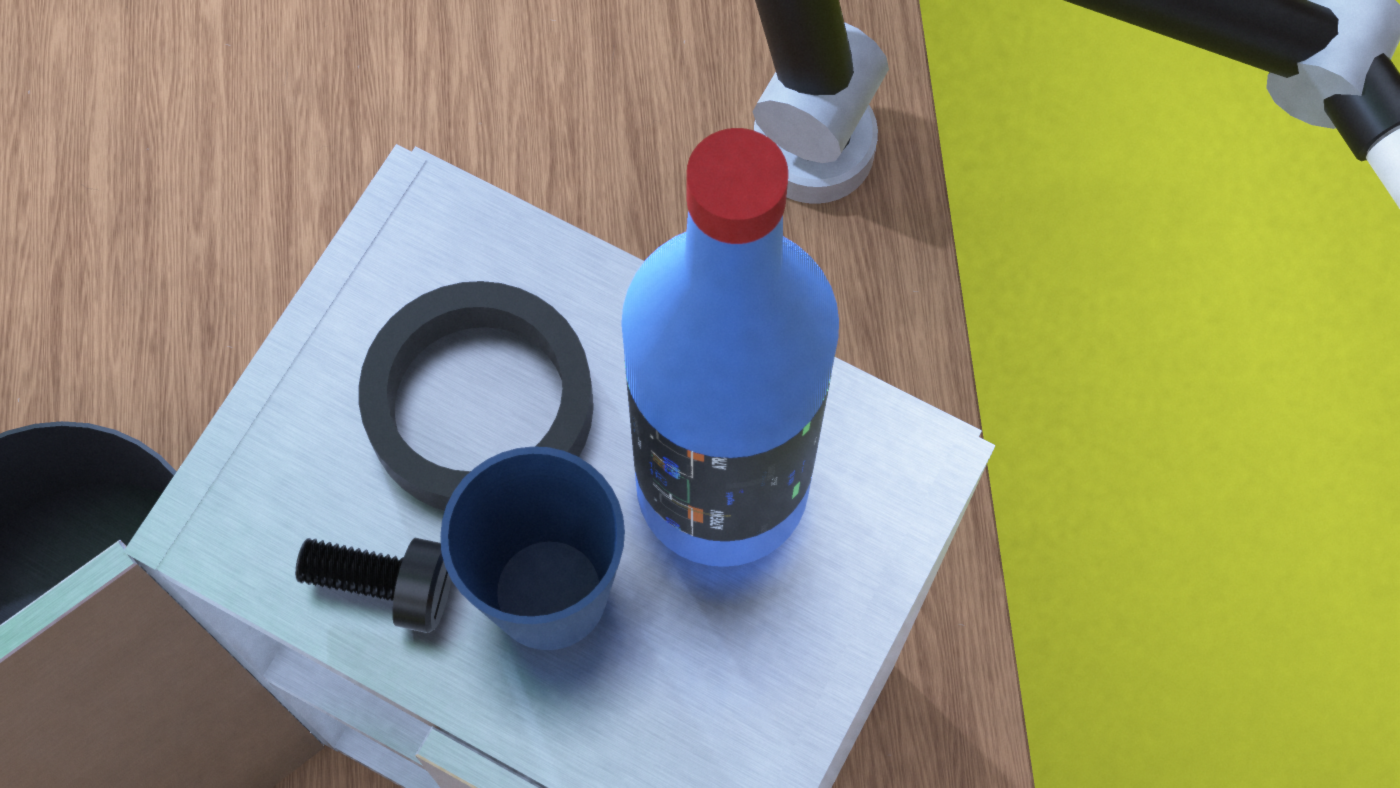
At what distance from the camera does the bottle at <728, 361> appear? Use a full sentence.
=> Measured from the camera, the bottle at <728, 361> is 64.1 centimetres away.
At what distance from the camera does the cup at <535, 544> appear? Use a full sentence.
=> Measured from the camera, the cup at <535, 544> is 83.7 centimetres away.
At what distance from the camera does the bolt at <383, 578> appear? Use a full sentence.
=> Measured from the camera, the bolt at <383, 578> is 80.9 centimetres away.
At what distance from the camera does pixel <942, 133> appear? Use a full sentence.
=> Measured from the camera, pixel <942, 133> is 238.6 centimetres away.
